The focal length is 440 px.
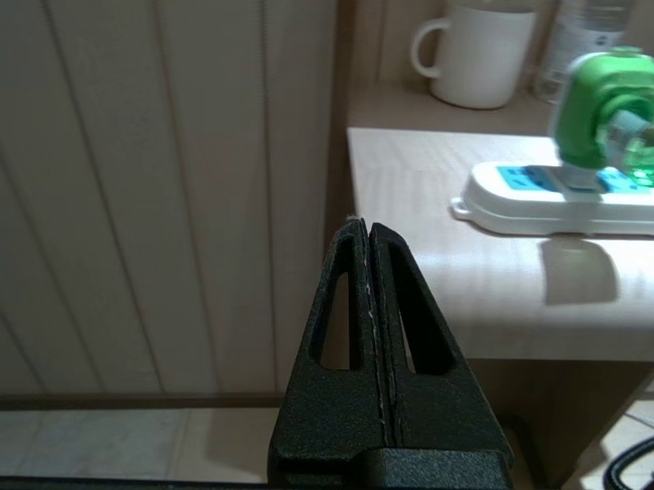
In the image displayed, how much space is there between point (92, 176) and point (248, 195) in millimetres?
217

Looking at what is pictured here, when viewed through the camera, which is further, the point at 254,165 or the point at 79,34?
the point at 254,165

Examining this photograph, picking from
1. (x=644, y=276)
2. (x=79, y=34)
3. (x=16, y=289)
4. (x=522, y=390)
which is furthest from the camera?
(x=522, y=390)

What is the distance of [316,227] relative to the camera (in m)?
0.69

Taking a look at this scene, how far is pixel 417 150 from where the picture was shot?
1.255ft

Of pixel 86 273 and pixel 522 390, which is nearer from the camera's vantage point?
pixel 86 273

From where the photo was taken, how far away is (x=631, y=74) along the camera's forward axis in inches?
9.47

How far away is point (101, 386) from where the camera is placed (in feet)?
2.98

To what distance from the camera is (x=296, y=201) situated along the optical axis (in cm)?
66.3

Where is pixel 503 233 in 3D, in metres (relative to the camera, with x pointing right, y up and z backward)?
(0.114, 0.007, -0.289)

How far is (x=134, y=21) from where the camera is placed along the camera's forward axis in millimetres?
510

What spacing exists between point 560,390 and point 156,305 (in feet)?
2.48

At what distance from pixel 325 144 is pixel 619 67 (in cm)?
40.4

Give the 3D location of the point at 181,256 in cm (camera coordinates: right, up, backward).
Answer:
(-23.2, -2.0, -71.5)

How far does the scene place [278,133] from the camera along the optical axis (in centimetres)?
59.7

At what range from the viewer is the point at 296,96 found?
22.39 inches

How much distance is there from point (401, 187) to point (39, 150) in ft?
1.72

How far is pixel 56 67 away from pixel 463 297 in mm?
546

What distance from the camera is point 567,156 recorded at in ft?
0.90

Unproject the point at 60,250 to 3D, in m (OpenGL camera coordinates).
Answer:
(-0.419, -0.010, -0.702)

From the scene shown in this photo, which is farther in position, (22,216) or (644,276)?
(22,216)

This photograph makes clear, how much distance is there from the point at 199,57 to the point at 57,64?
17.1 centimetres

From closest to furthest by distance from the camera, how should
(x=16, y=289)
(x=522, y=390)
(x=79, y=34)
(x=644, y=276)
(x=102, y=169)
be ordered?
(x=644, y=276) < (x=79, y=34) < (x=102, y=169) < (x=16, y=289) < (x=522, y=390)
